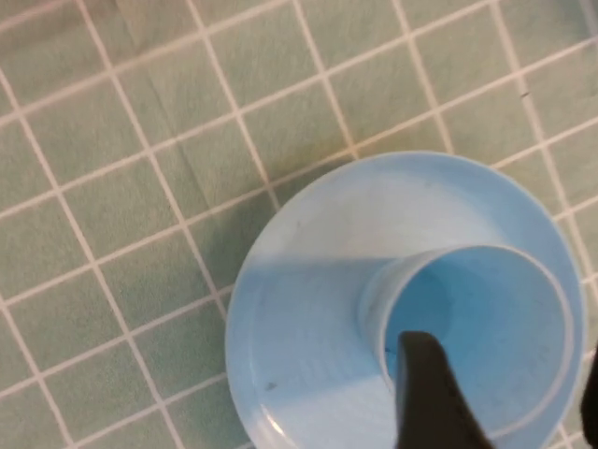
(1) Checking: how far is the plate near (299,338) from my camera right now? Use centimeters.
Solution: 29.0 centimeters
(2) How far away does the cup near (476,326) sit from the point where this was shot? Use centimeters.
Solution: 27.7 centimeters
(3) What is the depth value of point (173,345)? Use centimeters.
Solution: 28.9 centimeters
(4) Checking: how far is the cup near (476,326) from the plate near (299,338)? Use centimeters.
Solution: 8.7 centimeters
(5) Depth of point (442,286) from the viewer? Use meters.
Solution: 0.291 meters
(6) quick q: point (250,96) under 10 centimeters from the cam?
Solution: no
